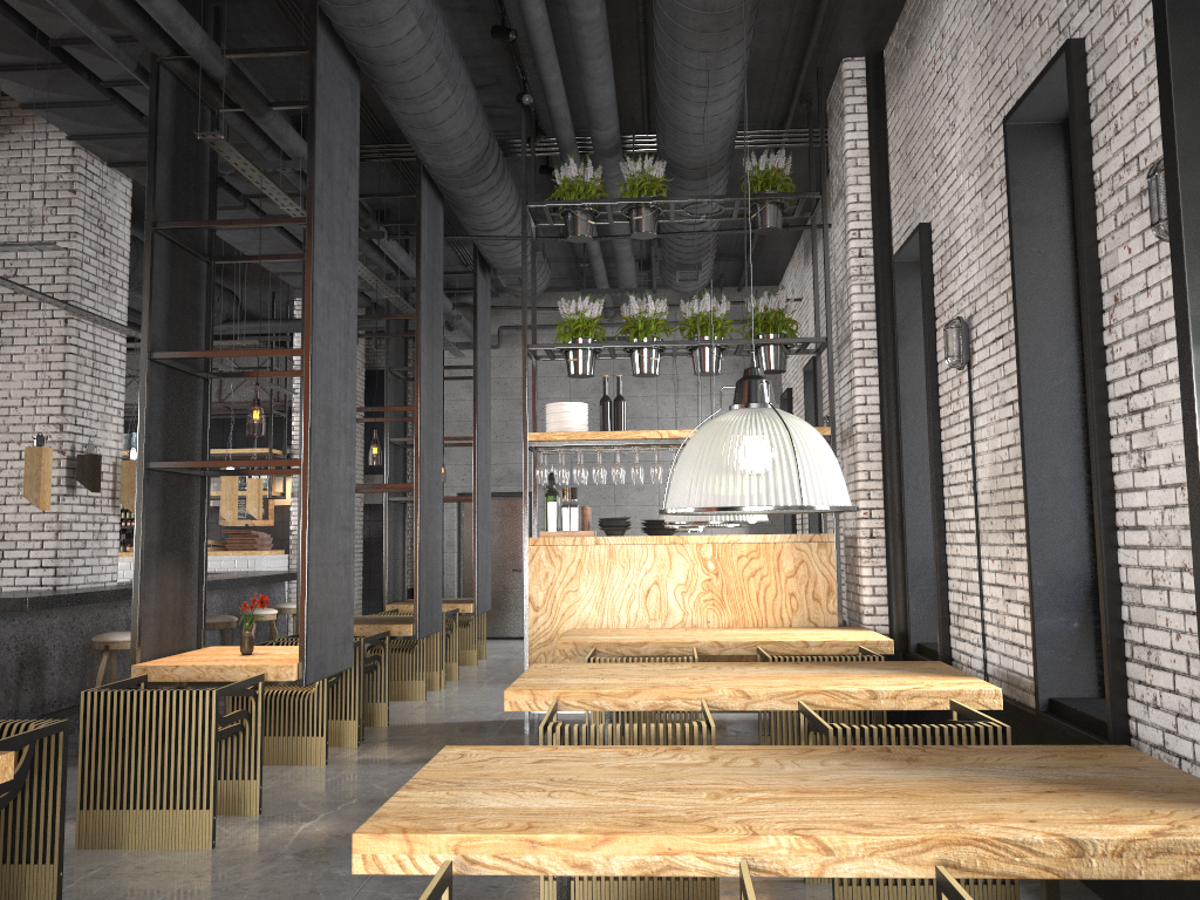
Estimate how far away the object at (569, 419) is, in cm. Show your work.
Edge pixels: (545, 420), (588, 420)
Actual size ≈ 33.5 cm
Size in the image = 588 - 545 = 43 px
Focal length ≈ 1040 px
Distance from the camera = focal length × actual size / size in the image = 1040 × 33.5 / 43 = 810.2 cm
